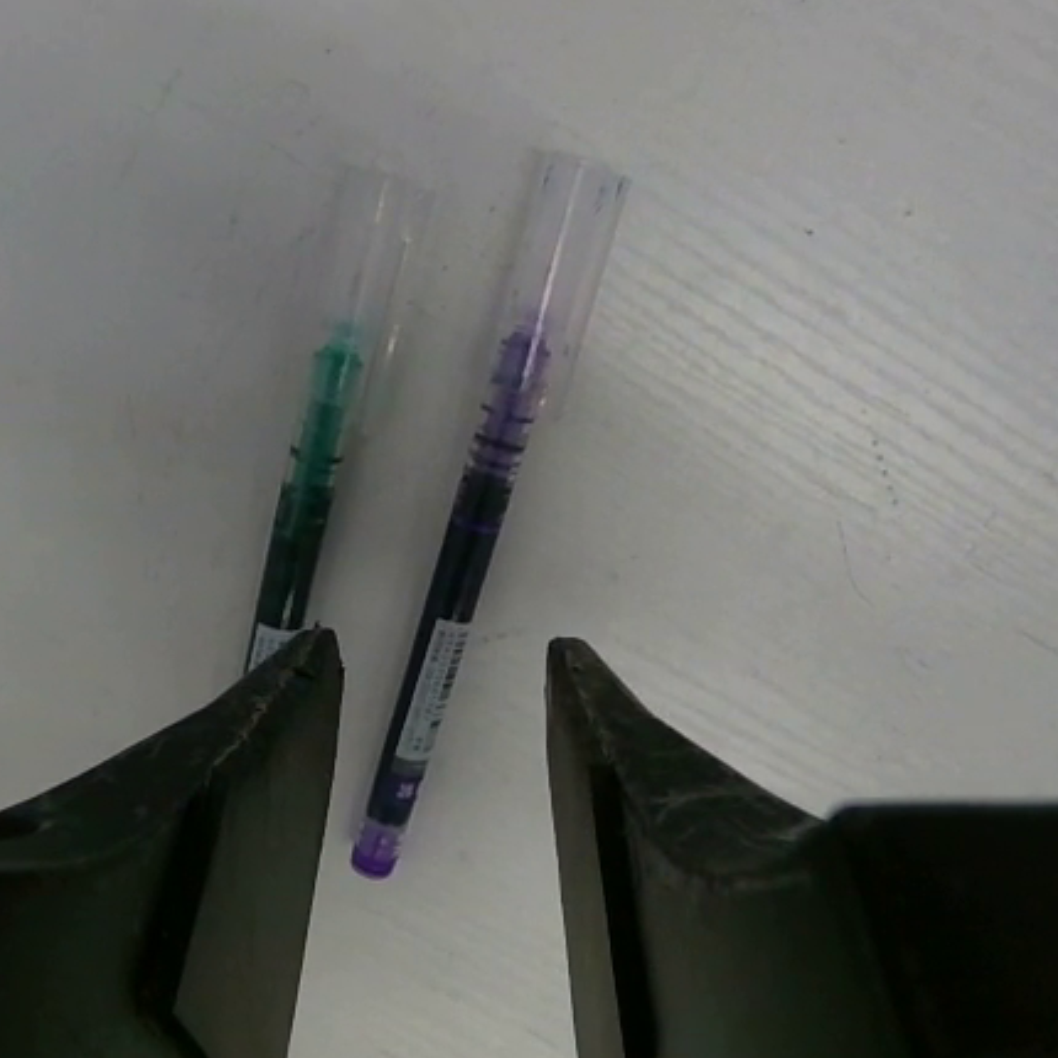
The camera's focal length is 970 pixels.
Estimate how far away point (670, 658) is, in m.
0.185
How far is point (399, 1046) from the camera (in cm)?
21.3
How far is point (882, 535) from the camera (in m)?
0.176
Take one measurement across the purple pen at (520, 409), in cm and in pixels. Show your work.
True size ~ 14.0 cm
Edge pixels: (395, 865), (588, 163)
Apparent size = sqrt((588 - 395)**2 + (865 - 163)**2) = 728 px
